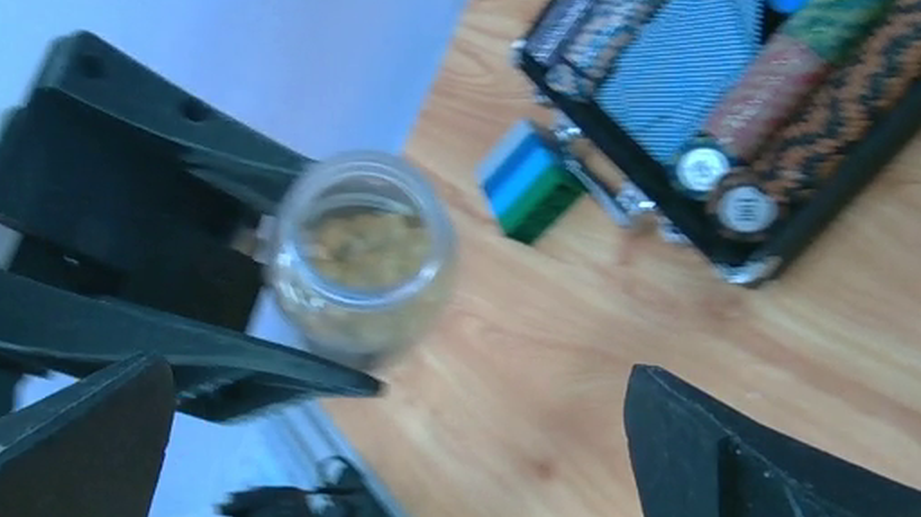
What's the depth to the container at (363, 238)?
8.1 inches
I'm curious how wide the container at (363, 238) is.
2.0 inches
